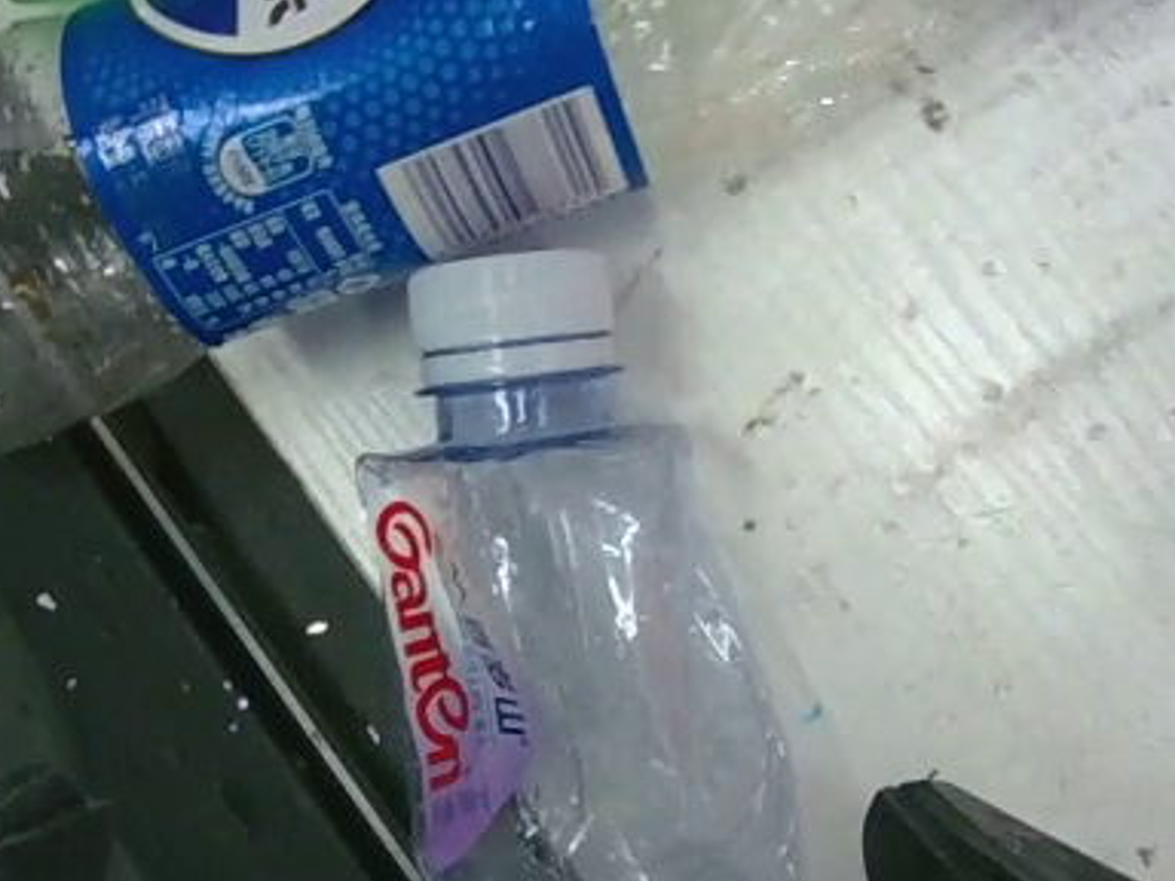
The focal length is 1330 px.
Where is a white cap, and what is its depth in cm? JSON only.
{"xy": [515, 307], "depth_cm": 20.0}
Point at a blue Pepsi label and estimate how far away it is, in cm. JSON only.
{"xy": [353, 87], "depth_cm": 18.5}
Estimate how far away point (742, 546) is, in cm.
23.1
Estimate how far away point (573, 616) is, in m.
0.21
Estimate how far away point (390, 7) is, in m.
0.18
